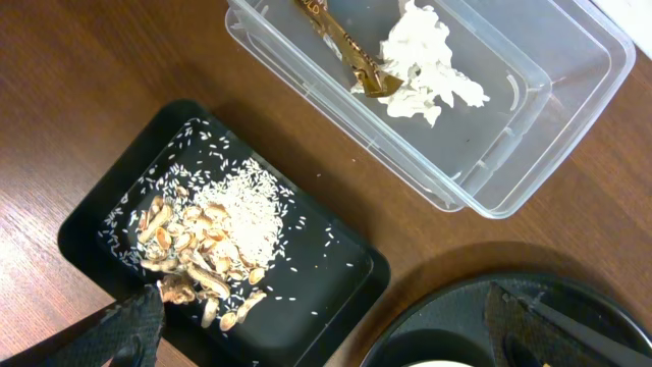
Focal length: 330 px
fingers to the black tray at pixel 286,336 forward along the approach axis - 16.9 centimetres
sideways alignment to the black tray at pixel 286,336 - left: 4.2 centimetres
